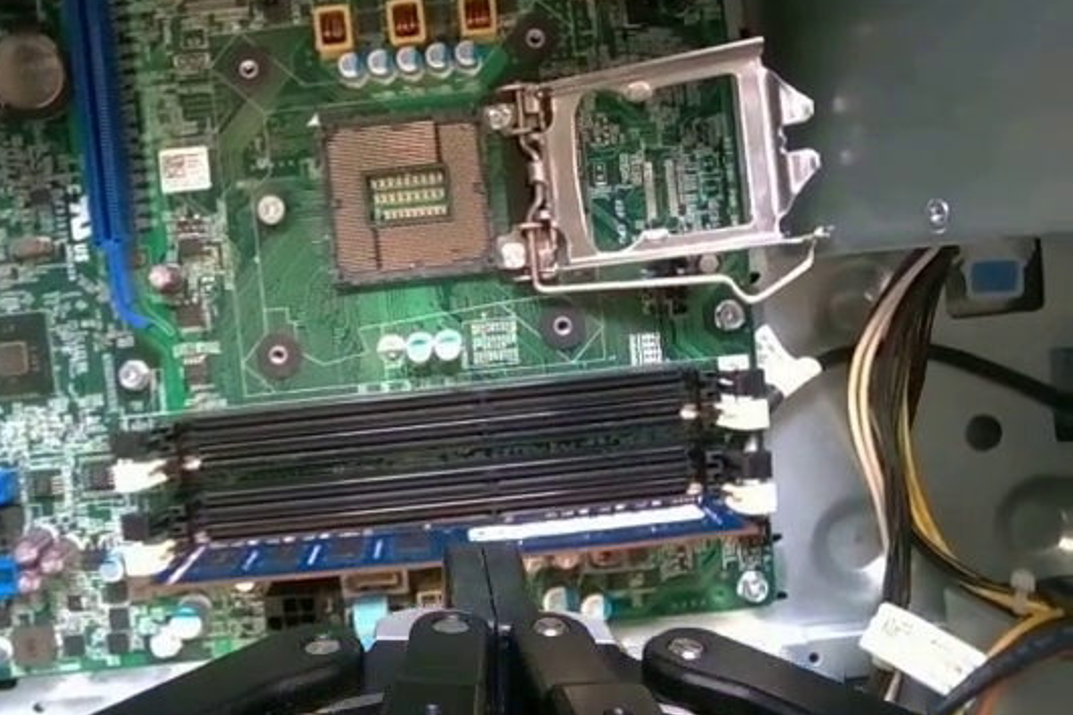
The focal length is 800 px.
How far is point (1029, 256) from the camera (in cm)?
21.6
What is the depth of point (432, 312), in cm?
20.9
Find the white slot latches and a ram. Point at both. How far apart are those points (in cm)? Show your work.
White slot latches: pixel (748, 497), depth ≈ 19.2 cm
Ram: pixel (409, 547), depth ≈ 19.5 cm
Difference in the image plane ≈ 8.2 cm
Depth difference = 19.5 − 19.2 = 0.3 cm
Total distance = √(difference in the image plane² + depth difference²) = √(8.2² + 0.3²) = 8.2 cm
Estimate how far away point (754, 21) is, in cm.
21.0
